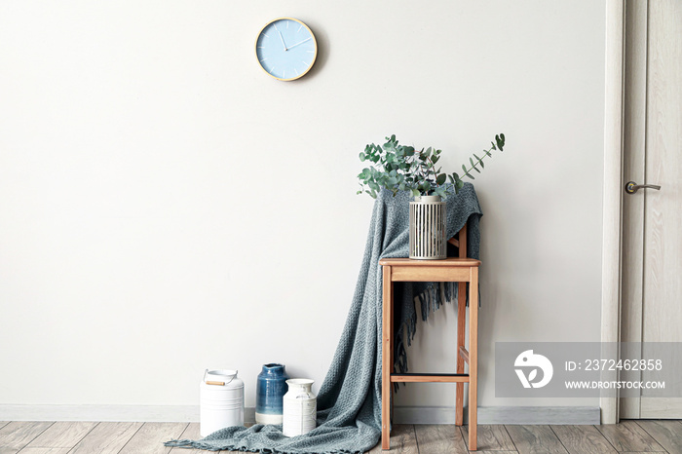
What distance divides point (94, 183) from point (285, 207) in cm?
73

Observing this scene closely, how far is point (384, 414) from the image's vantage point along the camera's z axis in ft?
6.82

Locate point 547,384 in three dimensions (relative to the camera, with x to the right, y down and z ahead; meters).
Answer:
(0.79, 0.60, 2.38)

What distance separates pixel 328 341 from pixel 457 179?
2.55 ft

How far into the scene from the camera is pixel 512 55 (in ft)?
7.59

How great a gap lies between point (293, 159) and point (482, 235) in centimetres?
77

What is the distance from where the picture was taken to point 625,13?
232cm

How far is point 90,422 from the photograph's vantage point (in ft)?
7.74

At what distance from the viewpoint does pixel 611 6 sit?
2295mm

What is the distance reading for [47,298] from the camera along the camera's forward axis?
238cm

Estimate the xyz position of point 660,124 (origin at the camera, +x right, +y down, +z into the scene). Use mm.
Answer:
(1211, -390, 2365)

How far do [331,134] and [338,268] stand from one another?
0.50 m

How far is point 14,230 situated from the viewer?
7.80 feet

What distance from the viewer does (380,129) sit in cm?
233

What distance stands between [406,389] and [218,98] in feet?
4.29

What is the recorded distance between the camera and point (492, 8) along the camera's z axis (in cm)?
231

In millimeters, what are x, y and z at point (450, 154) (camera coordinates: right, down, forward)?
(410, -272, 2334)

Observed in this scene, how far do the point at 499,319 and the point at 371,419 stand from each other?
2.00 feet
